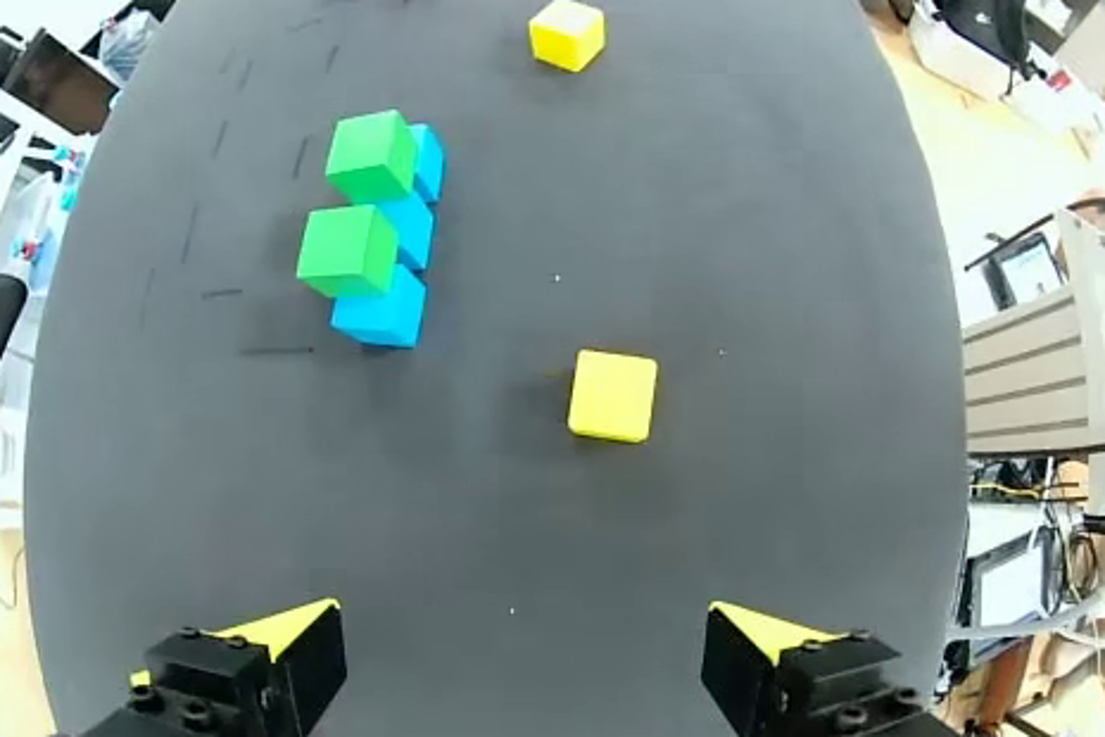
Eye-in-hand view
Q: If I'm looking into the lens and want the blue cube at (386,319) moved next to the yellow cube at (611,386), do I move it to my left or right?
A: left
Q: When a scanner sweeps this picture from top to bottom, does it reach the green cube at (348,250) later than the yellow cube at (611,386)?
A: no
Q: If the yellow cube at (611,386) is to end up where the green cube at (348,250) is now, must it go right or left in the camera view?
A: left
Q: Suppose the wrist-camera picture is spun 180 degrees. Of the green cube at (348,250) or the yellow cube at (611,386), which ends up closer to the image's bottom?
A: the green cube
